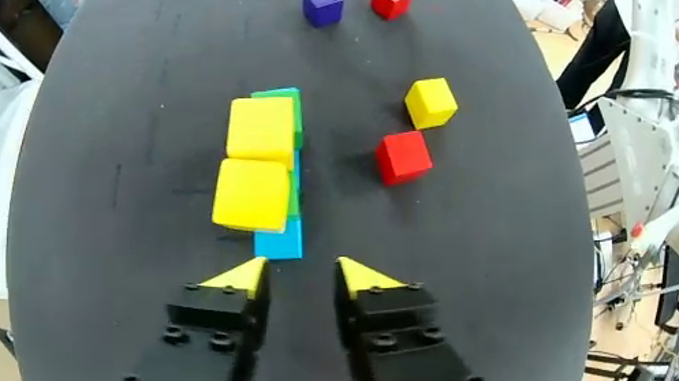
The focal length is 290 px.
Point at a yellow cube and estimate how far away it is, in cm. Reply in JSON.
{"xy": [253, 187], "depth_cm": 13.3}
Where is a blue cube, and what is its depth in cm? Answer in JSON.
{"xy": [283, 245], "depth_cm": 17.6}
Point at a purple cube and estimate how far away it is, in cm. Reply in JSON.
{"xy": [323, 2], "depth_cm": 25.1}
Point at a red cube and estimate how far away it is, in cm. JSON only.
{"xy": [402, 153], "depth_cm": 19.9}
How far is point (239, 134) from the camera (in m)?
0.14
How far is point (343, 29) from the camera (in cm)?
27.7
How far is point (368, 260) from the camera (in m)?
0.20
